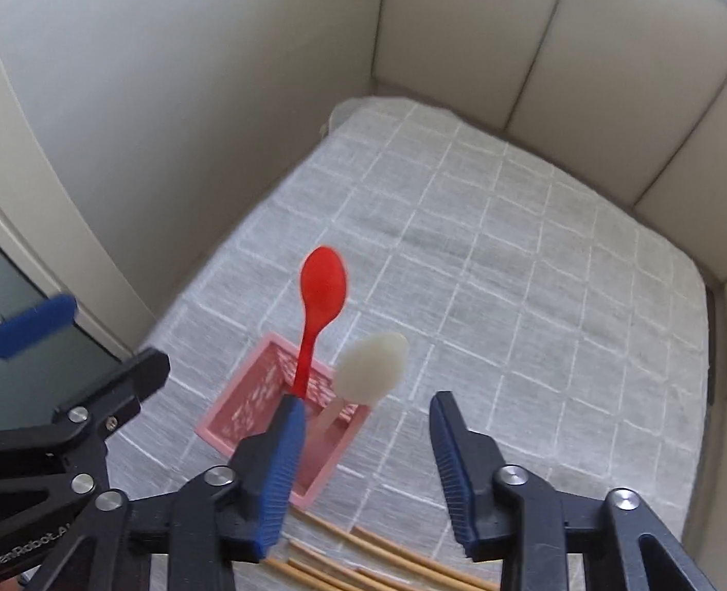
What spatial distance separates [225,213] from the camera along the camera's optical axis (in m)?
0.707

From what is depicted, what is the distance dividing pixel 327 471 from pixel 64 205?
307mm

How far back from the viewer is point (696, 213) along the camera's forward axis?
65.5 cm

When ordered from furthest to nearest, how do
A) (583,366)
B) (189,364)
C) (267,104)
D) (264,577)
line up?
(267,104)
(583,366)
(189,364)
(264,577)

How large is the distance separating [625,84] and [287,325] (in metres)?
0.799

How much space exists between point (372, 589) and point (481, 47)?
0.934 meters

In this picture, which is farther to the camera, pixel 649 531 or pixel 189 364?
pixel 189 364

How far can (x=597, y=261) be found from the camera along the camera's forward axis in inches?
15.26

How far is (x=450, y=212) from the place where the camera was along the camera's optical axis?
0.400m

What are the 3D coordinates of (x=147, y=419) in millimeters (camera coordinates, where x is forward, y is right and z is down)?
(264, -176, 100)

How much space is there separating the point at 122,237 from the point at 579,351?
0.608 m

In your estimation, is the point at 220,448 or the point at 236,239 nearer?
the point at 220,448

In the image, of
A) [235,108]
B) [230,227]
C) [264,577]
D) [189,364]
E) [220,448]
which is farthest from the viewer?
[230,227]

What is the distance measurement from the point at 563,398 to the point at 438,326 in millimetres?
137

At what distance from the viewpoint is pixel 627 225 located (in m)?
0.412

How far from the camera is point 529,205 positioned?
415 millimetres

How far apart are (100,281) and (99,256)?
32 mm

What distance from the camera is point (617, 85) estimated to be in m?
0.577

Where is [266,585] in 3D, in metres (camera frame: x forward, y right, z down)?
(0.217, -0.074, 0.214)

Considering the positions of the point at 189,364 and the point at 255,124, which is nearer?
the point at 189,364

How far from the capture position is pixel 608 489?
0.264 m

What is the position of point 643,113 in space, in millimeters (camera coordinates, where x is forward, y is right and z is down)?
(585, 590, -391)

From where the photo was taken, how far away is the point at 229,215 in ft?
2.353
